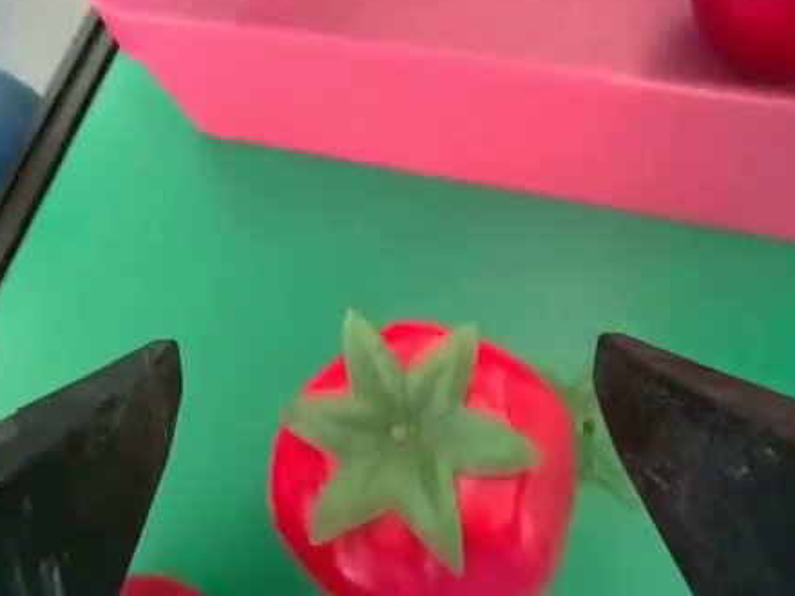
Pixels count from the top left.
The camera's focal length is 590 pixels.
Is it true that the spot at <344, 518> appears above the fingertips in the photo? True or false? false
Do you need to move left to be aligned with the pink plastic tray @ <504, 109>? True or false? false
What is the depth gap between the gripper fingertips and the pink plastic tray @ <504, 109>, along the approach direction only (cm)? 6.2
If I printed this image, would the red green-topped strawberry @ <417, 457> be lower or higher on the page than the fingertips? lower
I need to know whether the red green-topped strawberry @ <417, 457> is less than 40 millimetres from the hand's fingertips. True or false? true
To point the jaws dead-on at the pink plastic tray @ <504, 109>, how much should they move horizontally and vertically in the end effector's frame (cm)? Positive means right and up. (3.7, 4.2)
